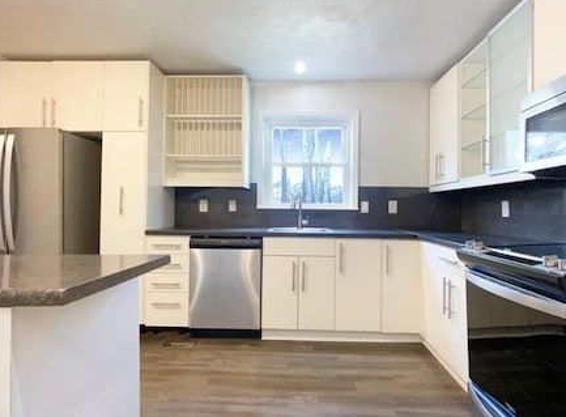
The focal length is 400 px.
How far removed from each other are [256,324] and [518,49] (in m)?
2.64

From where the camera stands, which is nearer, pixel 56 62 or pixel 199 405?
pixel 199 405

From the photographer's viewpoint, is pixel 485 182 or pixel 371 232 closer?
pixel 485 182

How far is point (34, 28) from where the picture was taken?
112 inches

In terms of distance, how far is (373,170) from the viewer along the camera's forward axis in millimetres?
3859

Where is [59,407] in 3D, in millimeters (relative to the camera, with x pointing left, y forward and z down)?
(645, 1176, 575)

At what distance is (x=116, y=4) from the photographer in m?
2.48

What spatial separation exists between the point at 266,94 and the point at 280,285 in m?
1.86

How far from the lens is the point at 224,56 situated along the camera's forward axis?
329cm

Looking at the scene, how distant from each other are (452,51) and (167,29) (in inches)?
83.8

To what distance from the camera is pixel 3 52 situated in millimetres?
3311

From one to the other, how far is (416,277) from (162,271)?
2064 mm

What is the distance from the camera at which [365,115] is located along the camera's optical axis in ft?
12.7

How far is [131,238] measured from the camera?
11.0 ft

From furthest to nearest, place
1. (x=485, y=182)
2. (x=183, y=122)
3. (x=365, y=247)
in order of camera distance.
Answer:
(x=183, y=122) > (x=365, y=247) > (x=485, y=182)

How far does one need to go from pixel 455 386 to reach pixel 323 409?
2.89 feet

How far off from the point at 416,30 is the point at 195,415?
274 cm

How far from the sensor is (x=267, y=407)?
2192mm

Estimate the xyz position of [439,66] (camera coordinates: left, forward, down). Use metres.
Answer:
(-1.34, 3.38, -1.21)

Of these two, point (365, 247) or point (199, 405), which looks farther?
point (365, 247)

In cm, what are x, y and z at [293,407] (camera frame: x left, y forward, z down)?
(-6, 219, 109)

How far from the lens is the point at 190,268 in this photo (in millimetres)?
3324

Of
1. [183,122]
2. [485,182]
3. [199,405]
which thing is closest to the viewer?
[199,405]
